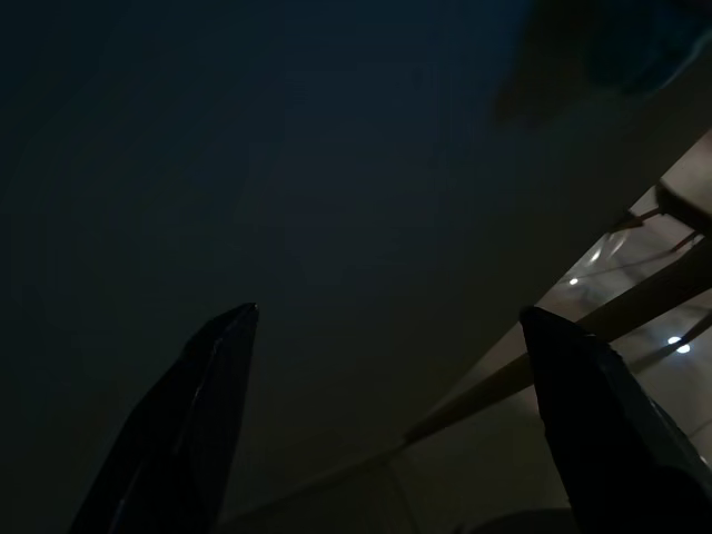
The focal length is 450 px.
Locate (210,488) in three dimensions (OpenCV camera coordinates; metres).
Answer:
(-0.025, 0.038, 0.075)

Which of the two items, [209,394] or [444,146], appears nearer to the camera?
[209,394]

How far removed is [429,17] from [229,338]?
14.8 cm

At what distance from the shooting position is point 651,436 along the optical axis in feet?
0.21

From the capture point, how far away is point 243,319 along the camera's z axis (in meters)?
0.10

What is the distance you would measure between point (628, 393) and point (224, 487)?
0.07 meters

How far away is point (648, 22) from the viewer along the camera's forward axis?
0.18m

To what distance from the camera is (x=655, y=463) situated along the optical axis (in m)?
0.06

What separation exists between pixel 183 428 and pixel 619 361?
75 mm

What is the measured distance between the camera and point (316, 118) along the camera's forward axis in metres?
0.18

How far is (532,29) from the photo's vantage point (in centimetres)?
20.2

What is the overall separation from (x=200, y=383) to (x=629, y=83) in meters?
0.23

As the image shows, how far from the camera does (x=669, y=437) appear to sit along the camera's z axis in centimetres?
6.5

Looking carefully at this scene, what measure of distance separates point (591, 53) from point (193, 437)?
0.722 feet

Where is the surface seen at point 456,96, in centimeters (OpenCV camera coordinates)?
(4.8, -8.2, 21.0)

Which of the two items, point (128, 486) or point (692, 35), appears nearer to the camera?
point (128, 486)

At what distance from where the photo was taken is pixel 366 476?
0.81 m

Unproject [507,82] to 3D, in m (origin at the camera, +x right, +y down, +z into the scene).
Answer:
(0.076, -0.093, 0.220)

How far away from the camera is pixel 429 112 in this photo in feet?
0.69

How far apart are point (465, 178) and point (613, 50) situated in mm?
97
